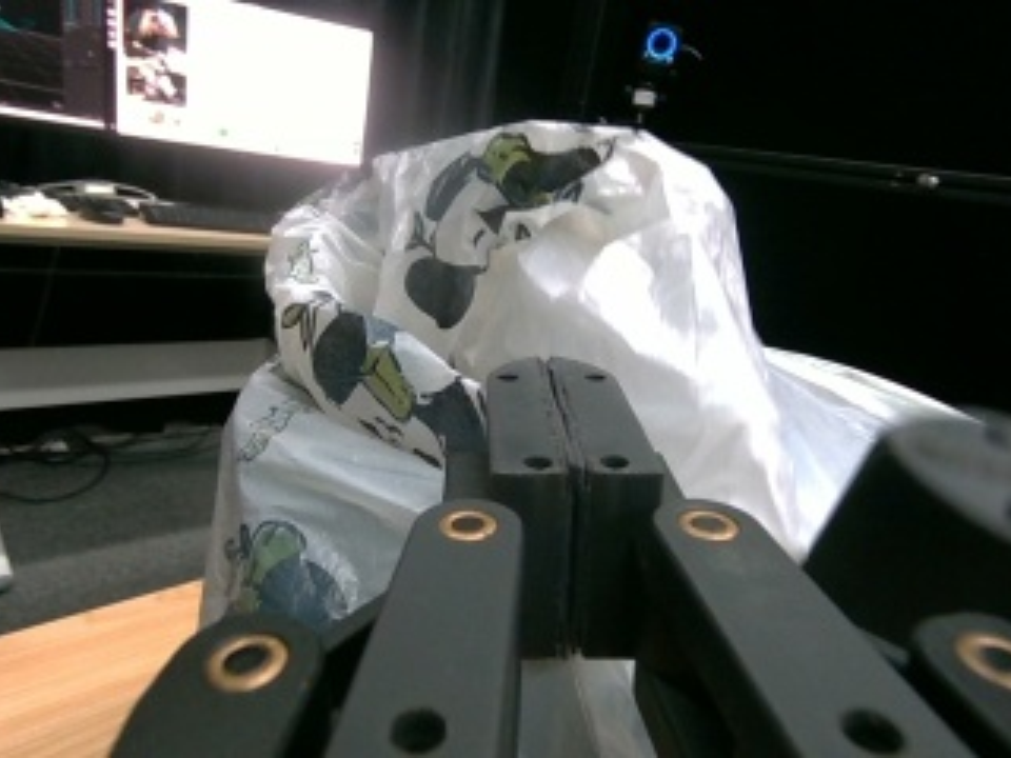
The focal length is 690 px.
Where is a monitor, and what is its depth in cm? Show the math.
Pixel: (241, 74)
Endpoints: (115, 61), (369, 94)
Size in pixels = √((369 - 115)² + (94 - 61)²) = 256 px
Physical size ≈ 56.8 cm
Depth = focal length × physical size / size in pixels = 690 × 56.8 / 256 = 153.1 cm
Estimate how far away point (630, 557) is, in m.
0.08
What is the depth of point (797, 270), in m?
1.18
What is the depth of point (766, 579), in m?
0.06
